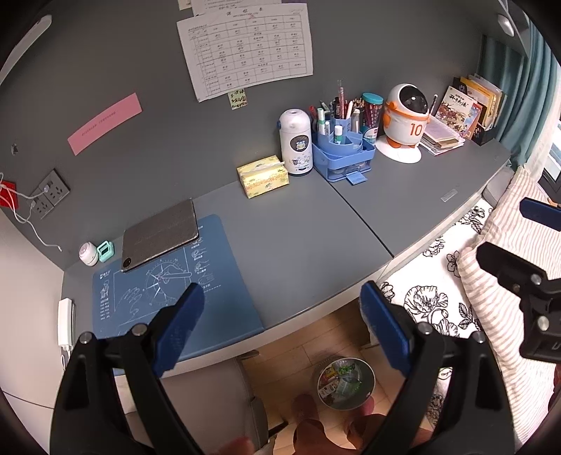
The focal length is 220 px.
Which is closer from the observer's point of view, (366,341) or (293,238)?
(293,238)

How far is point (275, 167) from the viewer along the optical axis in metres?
0.55

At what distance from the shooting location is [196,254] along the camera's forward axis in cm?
47.0

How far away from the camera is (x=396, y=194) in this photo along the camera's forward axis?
526mm

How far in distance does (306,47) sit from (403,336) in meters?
0.57

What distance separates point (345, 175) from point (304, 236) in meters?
0.23

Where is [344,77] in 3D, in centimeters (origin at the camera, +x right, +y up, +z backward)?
(18.1, 42.8, -48.6)

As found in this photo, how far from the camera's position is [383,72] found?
50.3cm

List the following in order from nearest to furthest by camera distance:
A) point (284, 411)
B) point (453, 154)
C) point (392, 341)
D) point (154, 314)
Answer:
point (392, 341), point (154, 314), point (453, 154), point (284, 411)

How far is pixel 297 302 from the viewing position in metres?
0.39

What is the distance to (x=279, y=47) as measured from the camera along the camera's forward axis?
366mm

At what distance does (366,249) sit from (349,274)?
0.07m

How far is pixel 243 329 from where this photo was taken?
35.8cm

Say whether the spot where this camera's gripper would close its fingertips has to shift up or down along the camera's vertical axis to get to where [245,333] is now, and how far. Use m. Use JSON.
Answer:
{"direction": "down", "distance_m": 0.157}

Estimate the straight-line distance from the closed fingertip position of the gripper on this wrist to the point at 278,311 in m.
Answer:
0.28

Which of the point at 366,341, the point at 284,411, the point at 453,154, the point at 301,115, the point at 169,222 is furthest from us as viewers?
the point at 366,341

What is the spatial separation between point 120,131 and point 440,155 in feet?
3.33

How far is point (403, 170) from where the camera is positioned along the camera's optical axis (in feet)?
1.91

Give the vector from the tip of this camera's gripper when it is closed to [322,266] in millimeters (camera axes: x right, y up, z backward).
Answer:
(84, -46, -299)

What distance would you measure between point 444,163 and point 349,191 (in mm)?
441

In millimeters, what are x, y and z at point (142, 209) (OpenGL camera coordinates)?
(-397, 51, -524)

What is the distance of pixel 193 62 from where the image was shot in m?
0.32

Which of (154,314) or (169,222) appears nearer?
(154,314)

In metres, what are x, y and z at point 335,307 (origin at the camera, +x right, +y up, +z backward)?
(0.134, -0.197, -0.494)

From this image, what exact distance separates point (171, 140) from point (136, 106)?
0.13 metres

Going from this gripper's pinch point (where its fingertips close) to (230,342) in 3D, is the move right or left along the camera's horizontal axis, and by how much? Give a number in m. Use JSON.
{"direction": "left", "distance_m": 0.092}
